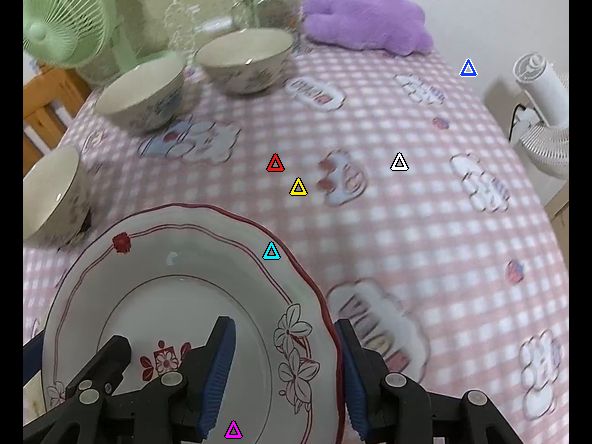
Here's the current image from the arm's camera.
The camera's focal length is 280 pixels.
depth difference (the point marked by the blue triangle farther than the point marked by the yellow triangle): 251 millimeters.
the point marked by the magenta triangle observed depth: 105 millimeters.
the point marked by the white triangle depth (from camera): 275 millimeters.
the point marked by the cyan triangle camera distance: 121 millimeters.
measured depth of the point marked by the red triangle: 280 millimeters.
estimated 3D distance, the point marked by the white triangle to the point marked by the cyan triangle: 209 millimeters.
